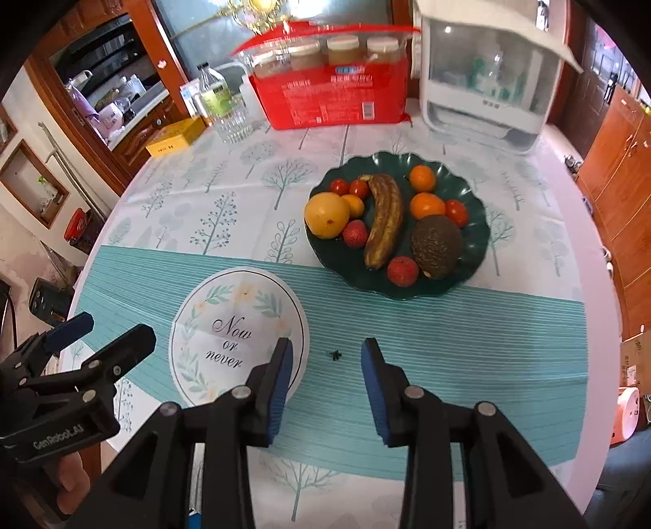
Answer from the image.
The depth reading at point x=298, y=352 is 26.7 cm.
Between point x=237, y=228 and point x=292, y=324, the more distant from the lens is point x=237, y=228.
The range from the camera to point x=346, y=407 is 23.4 cm.
